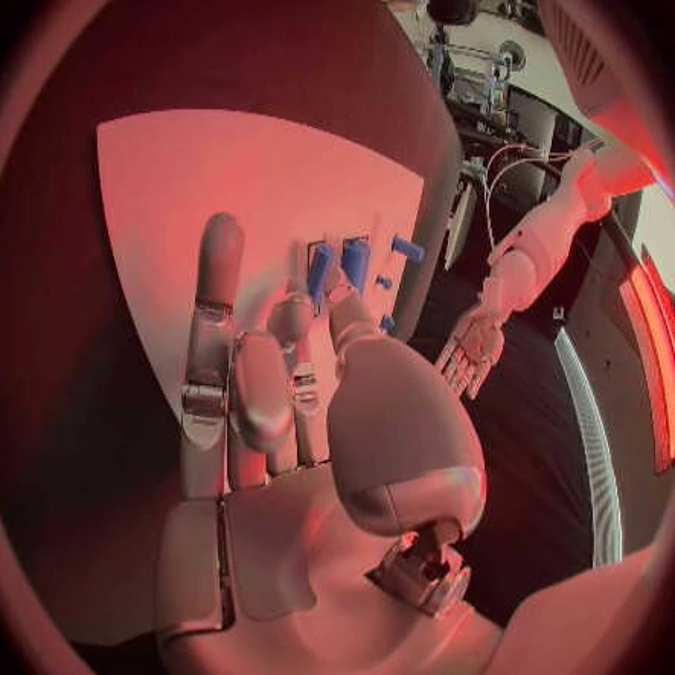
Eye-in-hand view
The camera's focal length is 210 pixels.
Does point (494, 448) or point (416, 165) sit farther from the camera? point (494, 448)
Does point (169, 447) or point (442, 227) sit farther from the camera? point (442, 227)
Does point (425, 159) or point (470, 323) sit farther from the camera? point (470, 323)
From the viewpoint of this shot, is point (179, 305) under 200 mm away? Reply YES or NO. YES
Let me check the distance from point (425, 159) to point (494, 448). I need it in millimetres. 1493 mm
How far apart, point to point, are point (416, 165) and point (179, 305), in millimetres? 329 mm
